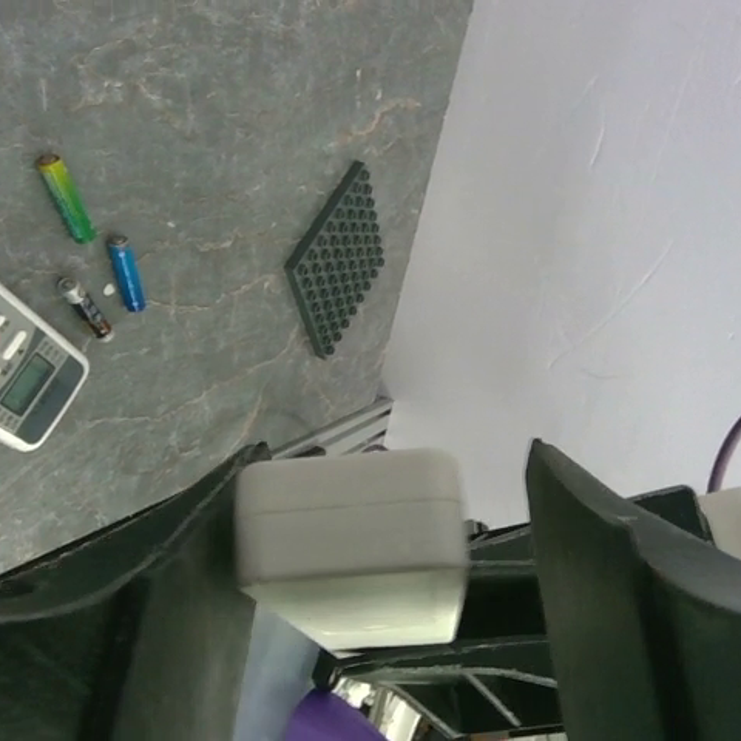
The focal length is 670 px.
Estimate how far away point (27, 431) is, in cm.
30.6
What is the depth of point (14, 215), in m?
0.285
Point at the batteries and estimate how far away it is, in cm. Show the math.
Pixel: (125, 272)
Edge pixels: (116, 237), (137, 312)
Size in pixels = sqrt((137 - 116)**2 + (312 - 237)**2) = 78 px
True size ~ 4.3 cm
Depth = focal length * true size / size in pixels = 670 * 4.3 / 78 = 36.9 cm
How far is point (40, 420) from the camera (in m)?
0.312
